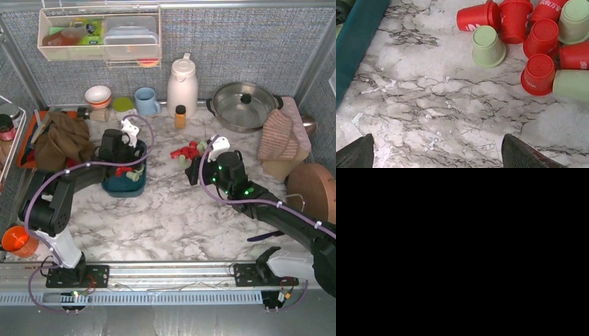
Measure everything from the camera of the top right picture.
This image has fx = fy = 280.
Query: Is the basket at (364,30) rightward of where the gripper currently is?
Result: Nope.
Query: What is the projected distance from the fingertips to the basket at (364,30) along the approach direction? Roughly is fine.
Result: 0.21 metres.
